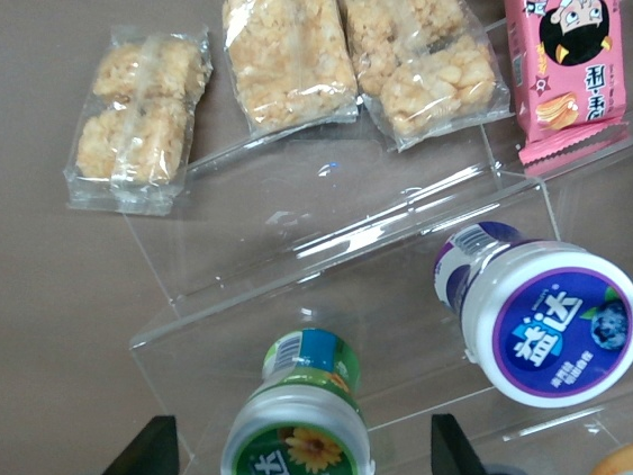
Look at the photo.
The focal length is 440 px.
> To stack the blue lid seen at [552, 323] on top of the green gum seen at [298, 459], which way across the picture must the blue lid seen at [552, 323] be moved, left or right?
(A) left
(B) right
(A) left
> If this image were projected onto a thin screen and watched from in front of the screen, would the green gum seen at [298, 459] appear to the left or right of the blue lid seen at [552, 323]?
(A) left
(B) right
(A) left
